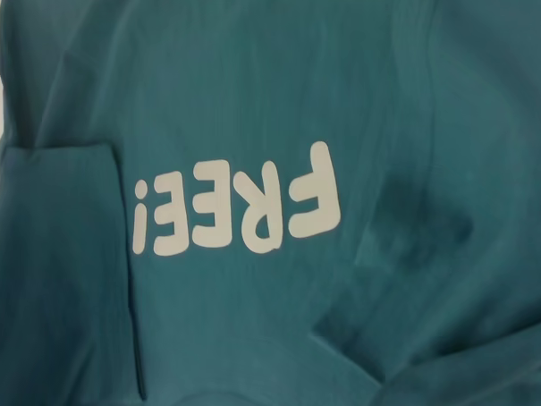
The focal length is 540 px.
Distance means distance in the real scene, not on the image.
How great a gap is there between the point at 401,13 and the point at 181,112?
0.523ft

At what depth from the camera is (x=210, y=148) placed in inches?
13.36

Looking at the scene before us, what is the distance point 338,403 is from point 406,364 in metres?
0.052

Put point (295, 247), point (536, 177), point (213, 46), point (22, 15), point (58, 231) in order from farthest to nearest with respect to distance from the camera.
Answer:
1. point (22, 15)
2. point (58, 231)
3. point (213, 46)
4. point (295, 247)
5. point (536, 177)

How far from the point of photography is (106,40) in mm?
415

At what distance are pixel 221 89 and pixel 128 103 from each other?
94 millimetres

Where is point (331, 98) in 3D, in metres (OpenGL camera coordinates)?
(0.032, 0.054, -0.283)

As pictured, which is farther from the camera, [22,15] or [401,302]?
[22,15]

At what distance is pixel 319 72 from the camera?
289 mm

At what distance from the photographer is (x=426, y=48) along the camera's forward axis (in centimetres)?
24.8

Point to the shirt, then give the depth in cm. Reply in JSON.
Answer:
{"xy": [252, 82], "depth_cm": 32.0}

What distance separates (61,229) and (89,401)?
0.433 ft

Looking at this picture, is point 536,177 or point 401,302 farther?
point 401,302

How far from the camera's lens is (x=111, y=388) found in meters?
0.386

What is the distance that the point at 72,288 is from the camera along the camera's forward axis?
41.9cm

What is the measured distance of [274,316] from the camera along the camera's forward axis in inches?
11.71

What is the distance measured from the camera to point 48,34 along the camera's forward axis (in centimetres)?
47.2

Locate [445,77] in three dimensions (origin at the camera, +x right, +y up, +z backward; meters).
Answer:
(0.077, 0.055, -0.239)
